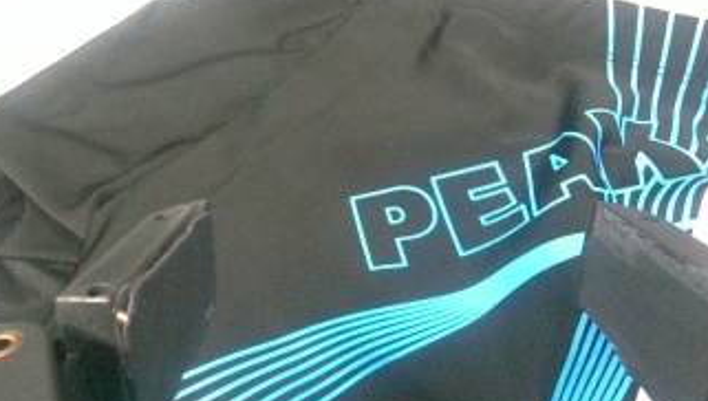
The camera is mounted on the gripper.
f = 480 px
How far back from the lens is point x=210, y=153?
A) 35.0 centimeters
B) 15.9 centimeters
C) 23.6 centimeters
C
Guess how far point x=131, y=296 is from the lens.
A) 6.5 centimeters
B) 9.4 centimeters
A
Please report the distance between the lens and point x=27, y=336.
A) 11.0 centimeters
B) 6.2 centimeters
B
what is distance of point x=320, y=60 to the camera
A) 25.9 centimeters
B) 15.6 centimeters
A
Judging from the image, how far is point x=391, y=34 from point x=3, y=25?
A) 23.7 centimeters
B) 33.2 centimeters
B
